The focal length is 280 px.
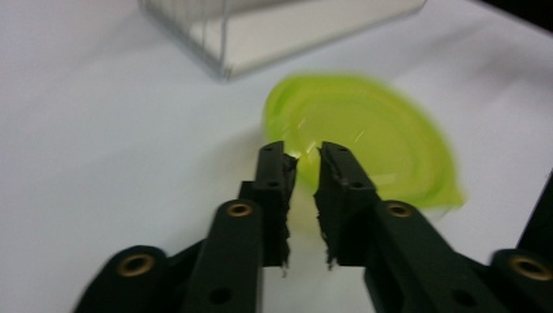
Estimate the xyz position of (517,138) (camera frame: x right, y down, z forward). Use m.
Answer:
(0.242, -0.017, 0.279)

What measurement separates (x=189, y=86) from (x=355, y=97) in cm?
14.2

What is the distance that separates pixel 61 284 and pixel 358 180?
0.147 metres

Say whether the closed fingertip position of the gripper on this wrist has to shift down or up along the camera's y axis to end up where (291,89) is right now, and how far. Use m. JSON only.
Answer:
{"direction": "up", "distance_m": 0.046}

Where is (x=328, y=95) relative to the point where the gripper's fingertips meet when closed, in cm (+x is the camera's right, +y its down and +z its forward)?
(2.2, -4.4, 6.1)

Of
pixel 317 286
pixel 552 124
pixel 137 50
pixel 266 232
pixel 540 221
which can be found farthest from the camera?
pixel 552 124

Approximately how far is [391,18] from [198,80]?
313mm

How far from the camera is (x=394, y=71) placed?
1.057 feet

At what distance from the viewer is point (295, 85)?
0.169 m

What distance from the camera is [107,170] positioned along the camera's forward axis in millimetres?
178

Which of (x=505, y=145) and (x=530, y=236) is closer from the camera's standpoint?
(x=530, y=236)

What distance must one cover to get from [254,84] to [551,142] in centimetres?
30.5

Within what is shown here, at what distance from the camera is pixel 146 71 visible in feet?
0.804

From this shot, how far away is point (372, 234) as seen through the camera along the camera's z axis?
74 mm

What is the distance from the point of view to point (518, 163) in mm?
255

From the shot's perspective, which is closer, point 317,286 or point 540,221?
point 317,286

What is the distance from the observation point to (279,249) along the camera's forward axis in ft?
0.263

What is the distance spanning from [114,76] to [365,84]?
0.657 feet

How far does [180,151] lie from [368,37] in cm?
29.5

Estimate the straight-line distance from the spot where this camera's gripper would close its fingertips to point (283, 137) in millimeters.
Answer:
26

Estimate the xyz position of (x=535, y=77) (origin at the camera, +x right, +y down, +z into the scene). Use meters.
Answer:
(0.350, -0.106, 0.378)

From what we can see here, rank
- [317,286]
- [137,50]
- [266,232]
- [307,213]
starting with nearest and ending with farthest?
[266,232] → [317,286] → [307,213] → [137,50]

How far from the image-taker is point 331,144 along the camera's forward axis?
0.107 meters

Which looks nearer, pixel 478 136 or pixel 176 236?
pixel 176 236

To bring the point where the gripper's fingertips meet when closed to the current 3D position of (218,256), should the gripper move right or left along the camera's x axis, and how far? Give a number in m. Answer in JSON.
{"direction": "left", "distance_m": 0.022}

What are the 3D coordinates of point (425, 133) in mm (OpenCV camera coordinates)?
(89, -13, 165)

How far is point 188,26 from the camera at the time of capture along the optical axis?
0.910 feet
